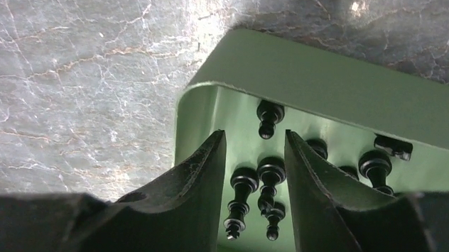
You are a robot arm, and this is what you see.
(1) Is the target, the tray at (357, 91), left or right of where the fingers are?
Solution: right
